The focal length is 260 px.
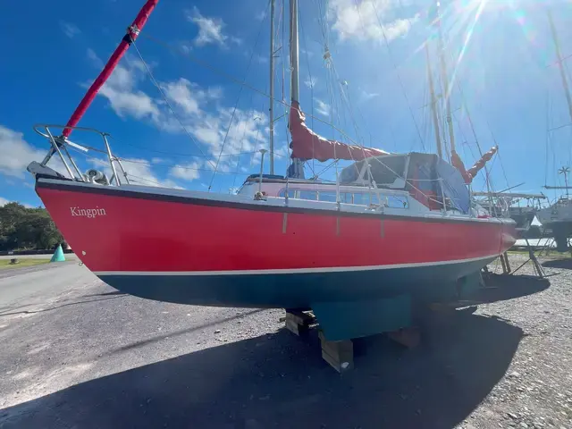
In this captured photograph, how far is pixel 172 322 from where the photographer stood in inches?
217

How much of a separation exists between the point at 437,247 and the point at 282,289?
8.16 feet

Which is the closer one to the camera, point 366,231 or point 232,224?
point 232,224

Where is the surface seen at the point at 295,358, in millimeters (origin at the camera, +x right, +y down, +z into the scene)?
(132, 2028, 3646)

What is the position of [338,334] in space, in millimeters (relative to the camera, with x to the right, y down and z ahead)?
(642, 1477, 3188)

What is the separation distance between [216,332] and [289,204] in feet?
10.4

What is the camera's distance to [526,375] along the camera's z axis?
9.61 feet

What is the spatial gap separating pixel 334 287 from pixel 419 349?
179 cm

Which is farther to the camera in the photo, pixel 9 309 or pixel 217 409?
pixel 9 309

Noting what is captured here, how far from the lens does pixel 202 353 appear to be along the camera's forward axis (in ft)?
12.8

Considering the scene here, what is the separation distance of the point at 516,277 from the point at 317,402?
966 centimetres

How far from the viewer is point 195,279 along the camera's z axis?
276 centimetres

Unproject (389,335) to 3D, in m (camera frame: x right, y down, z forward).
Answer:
(1.55, 1.82, 3.90)

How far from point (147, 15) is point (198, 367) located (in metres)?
4.80

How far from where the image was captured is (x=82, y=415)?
2531 mm

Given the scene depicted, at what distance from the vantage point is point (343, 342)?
3.24 meters

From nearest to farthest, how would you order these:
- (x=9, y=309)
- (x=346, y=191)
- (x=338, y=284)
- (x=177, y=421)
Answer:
(x=177, y=421) < (x=338, y=284) < (x=346, y=191) < (x=9, y=309)

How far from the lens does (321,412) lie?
2492 millimetres

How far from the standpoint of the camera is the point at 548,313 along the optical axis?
5.11 metres

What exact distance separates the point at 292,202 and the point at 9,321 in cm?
719

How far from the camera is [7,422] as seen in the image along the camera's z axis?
2459 mm

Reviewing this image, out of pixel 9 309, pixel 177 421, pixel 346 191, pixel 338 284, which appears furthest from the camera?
pixel 9 309

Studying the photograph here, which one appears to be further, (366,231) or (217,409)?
(366,231)
